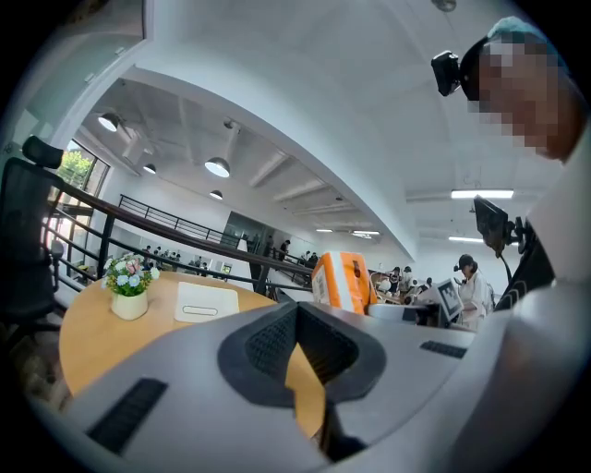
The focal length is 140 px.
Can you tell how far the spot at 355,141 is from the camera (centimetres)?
Depth: 170.1 centimetres.
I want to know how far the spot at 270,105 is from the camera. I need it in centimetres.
It's 95.8 centimetres away.
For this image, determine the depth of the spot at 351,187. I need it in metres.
That's 1.545 metres.
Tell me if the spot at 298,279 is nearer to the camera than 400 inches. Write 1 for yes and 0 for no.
1
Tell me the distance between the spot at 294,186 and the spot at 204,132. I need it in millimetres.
roughly 3293 millimetres
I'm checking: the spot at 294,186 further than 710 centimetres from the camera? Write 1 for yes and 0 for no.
0
